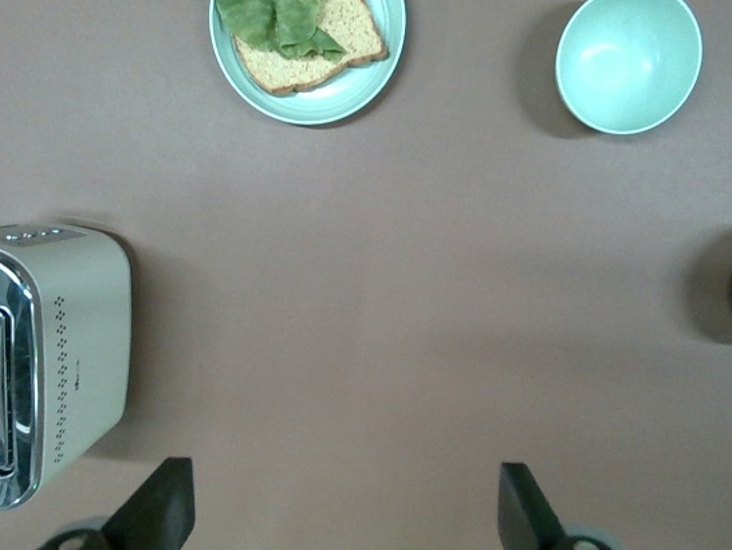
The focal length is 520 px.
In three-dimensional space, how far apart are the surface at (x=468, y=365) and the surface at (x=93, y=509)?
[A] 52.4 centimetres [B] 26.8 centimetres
[A] 52.4 centimetres
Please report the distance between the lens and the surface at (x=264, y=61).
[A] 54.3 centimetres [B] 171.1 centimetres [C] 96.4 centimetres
[A] 54.3 centimetres
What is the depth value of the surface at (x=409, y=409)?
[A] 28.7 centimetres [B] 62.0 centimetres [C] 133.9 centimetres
[B] 62.0 centimetres
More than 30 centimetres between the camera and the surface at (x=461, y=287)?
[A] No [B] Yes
[B] Yes
